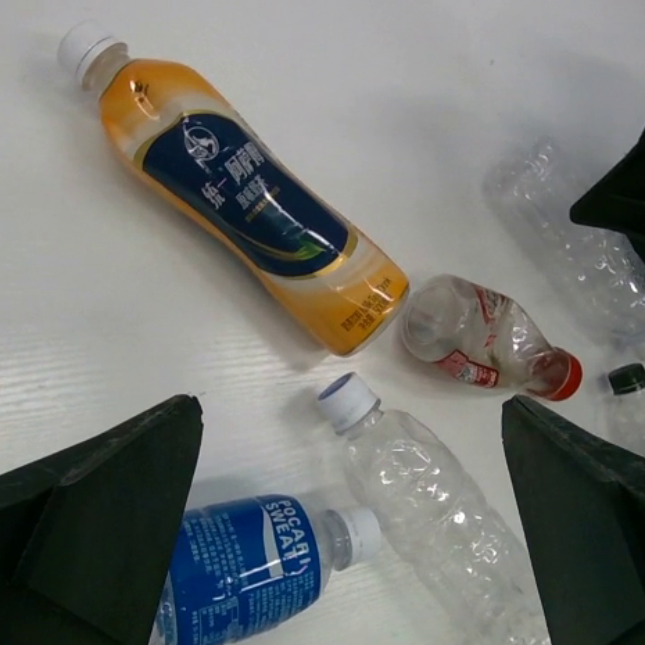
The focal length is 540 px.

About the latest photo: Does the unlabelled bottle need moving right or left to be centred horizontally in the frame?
left

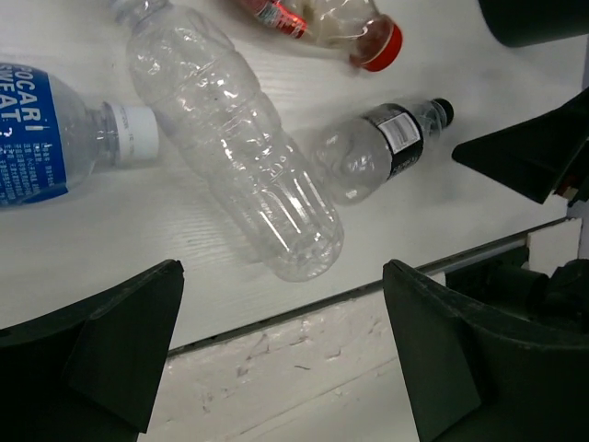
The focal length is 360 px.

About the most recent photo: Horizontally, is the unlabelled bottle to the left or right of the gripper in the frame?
left

